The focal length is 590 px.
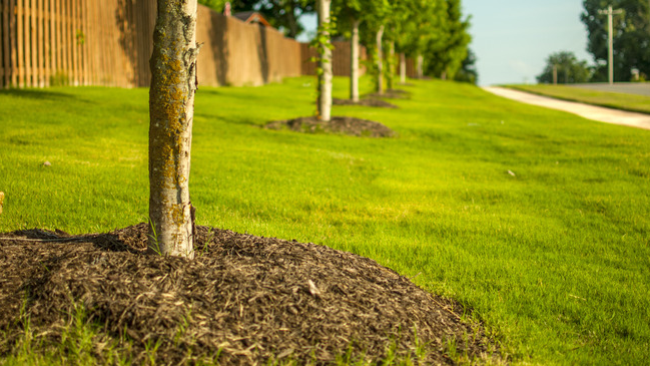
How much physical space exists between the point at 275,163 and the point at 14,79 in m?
7.02

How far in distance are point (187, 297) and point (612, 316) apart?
2584mm

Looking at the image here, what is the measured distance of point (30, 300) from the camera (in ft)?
9.75

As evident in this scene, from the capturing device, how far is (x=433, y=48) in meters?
58.6

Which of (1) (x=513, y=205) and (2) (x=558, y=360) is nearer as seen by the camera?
(2) (x=558, y=360)

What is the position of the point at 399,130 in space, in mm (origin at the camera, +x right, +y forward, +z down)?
(1599, 12763, -1124)

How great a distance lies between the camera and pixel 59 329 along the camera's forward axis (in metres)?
2.78

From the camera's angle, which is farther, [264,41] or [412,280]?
[264,41]

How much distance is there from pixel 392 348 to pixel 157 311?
1.13m

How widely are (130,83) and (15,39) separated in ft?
16.4

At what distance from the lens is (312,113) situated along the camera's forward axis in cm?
1578

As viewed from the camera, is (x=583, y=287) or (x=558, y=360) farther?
(x=583, y=287)

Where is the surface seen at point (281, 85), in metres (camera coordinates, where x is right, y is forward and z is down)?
(-2.22, 30.56, -5.02)

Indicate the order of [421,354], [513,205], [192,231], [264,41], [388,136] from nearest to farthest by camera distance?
[421,354], [192,231], [513,205], [388,136], [264,41]

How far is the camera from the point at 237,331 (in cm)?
280

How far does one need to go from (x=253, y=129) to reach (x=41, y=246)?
7.56 metres

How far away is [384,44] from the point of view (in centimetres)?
2840

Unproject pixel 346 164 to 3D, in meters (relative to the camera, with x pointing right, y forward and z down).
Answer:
(0.30, 8.36, -0.26)

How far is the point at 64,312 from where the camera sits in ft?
9.35

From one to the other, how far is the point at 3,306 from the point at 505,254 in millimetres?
3603

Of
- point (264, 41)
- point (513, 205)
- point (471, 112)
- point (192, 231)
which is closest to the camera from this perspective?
point (192, 231)

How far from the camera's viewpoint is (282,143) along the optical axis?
986 centimetres

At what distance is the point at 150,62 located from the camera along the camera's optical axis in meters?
3.49
